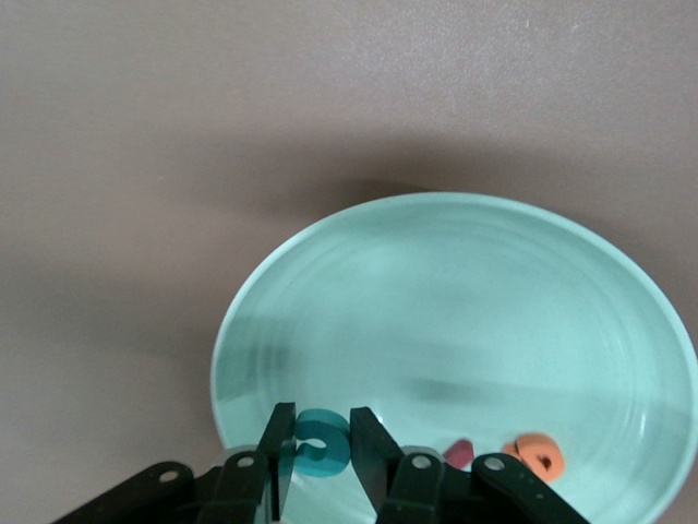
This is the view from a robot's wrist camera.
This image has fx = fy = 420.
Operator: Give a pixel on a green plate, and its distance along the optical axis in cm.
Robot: (458, 284), 18 centimetres
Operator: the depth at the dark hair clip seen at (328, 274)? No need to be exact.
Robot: not found
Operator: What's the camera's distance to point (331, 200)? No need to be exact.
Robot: ~18 centimetres
